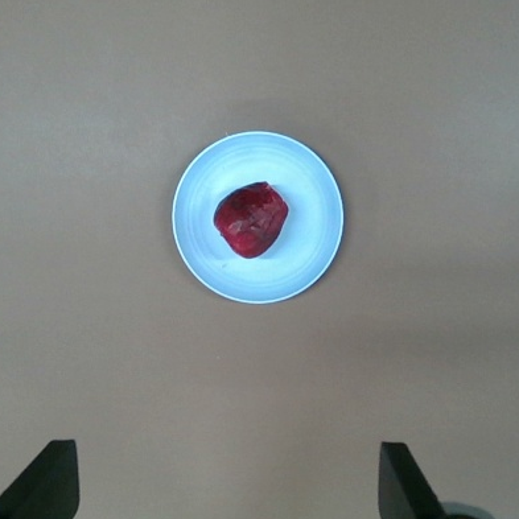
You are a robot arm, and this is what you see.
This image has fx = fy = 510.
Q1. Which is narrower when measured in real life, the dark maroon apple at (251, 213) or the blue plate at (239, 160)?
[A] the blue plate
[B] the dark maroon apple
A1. B

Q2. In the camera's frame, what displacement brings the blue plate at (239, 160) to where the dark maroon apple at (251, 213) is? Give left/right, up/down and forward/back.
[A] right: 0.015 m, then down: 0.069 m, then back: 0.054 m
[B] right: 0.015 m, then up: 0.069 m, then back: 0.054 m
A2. A

